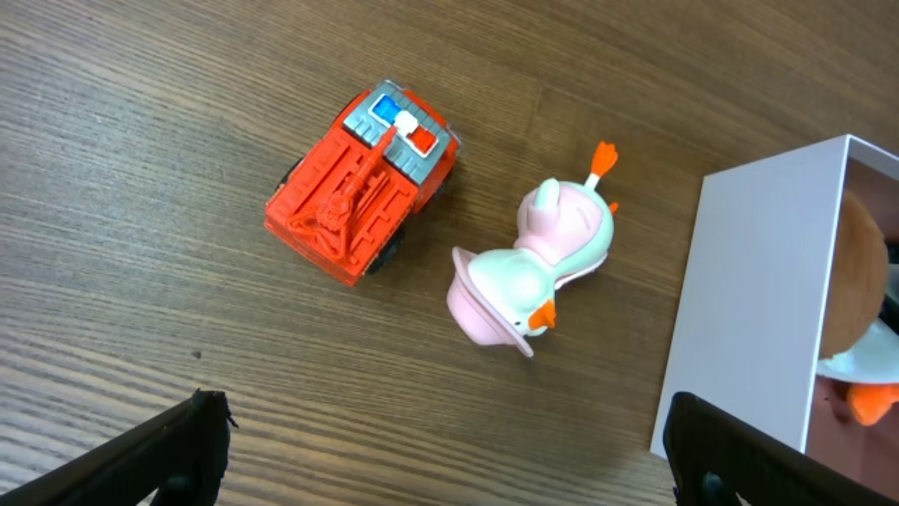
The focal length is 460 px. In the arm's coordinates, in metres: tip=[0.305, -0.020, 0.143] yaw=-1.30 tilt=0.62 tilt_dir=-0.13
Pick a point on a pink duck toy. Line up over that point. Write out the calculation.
Pink duck toy: pixel (500, 297)
Going straight down, the gripper lands at: (370, 346)
Gap right in the image ≈ 0.056 m
Gap up in the image ≈ 0.026 m
Image right, in the arm's axes = (cos(yaw), sin(yaw)) = (cos(-1.30), sin(-1.30)) = (0.267, -0.964)
Image up, in the arm's axes = (-sin(yaw), cos(yaw)) = (0.964, 0.267)
Move = gap right × image right + gap up × image up = 0.056 × (0.267, -0.964) + 0.026 × (0.964, 0.267) = (0.040, -0.047) m
New position = tip + move = (0.305, -0.020) + (0.040, -0.047) = (0.345, -0.067) m
Distance to move = √(0.040² + (-0.047)²) = 0.062 m
Lined up before the move (within 0.02 m)? 0.062 ≥ 0.02, so no
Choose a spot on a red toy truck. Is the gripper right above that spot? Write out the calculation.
Red toy truck: pixel (372, 173)
Going straight down, the gripper lands at: (370, 346)
Gap right in the image ≈ -0.008 m
Gap up in the image ≈ 0.075 m
Image right, in the arm's axes = (cos(yaw), sin(yaw)) = (cos(-1.30), sin(-1.30)) = (0.267, -0.964)
Image up, in the arm's axes = (-sin(yaw), cos(yaw)) = (0.964, 0.267)
Move = gap right × image right + gap up × image up = -0.008 × (0.267, -0.964) + 0.075 × (0.964, 0.267) = (0.070, 0.028) m
New position = tip + move = (0.305, -0.020) + (0.070, 0.028) = (0.375, 0.008) m
Distance to move = √(0.070² + 0.028²) = 0.075 m
Lined up (within 0.02 m)? 0.075 ≥ 0.02, so no
